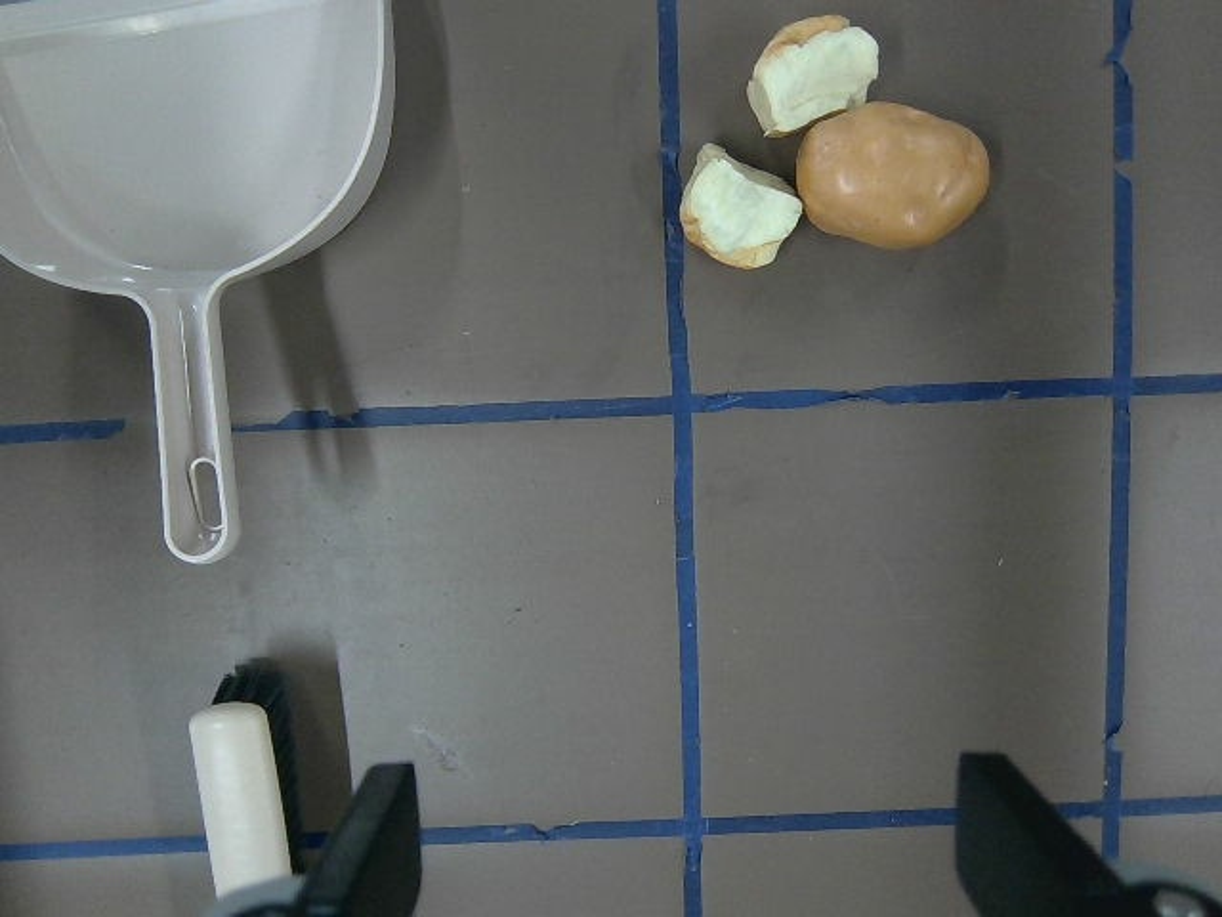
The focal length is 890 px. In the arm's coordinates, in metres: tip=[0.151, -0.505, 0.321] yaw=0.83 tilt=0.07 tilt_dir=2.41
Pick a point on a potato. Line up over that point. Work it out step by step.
Potato: pixel (892, 176)
Spot straight below the gripper: (640, 542)
Gap right in the image ≈ 0.125 m
Gap up in the image ≈ 0.182 m
Image right, in the arm's axes = (cos(yaw), sin(yaw)) = (cos(0.83), sin(0.83)) = (0.675, 0.738)
Image up, in the arm's axes = (-sin(yaw), cos(yaw)) = (-0.738, 0.675)
Move = gap right × image right + gap up × image up = 0.125 × (0.675, 0.738) + 0.182 × (-0.738, 0.675) = (-0.050, 0.215) m
Goal = tip + move = (0.151, -0.505) + (-0.050, 0.215) = (0.101, -0.290) m
Length of the move = √((-0.050)² + 0.215²) = 0.221 m
Already lined up (within 0.02 m)? 0.221 ≥ 0.02, so no
